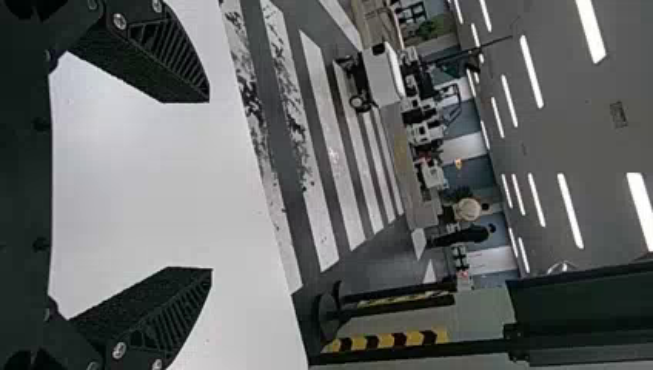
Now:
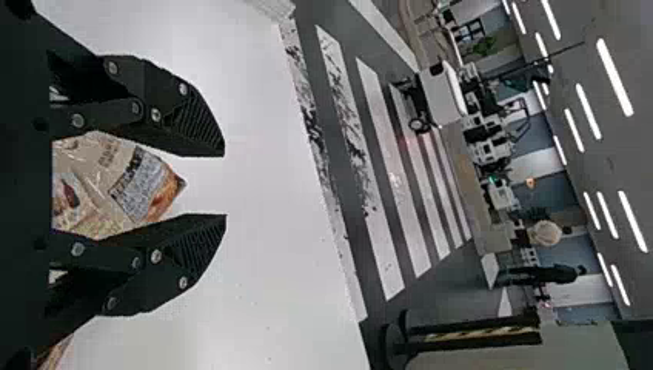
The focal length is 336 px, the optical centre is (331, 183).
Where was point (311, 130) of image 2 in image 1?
[251, 102]
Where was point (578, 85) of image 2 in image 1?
[503, 76]
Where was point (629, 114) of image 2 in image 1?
[540, 107]
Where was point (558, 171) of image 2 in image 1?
[482, 154]
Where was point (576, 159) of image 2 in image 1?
[498, 144]
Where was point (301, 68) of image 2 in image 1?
[241, 36]
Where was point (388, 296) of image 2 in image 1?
[323, 268]
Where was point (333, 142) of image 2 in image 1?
[273, 116]
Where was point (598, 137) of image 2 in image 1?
[516, 126]
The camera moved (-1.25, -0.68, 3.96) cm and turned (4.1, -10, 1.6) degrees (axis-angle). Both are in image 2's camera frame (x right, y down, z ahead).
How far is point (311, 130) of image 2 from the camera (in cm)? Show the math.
Match in image 1: (251, 102)
Lens distortion: small
Corrected for the turn = (251, 102) rotated by (-4.1, 10, -1.6) degrees = (310, 130)
Shift in x = 310 - 311 = -1 px, too small to triangulate
Depth ≈ 219.6 cm
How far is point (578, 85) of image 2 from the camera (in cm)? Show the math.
Match in image 1: (503, 76)
Lens distortion: small
Corrected for the turn = (503, 76) rotated by (-4.1, 10, -1.6) degrees = (577, 85)
Shift in x = 577 - 578 = -1 px, too small to triangulate
Depth ≈ 708.4 cm
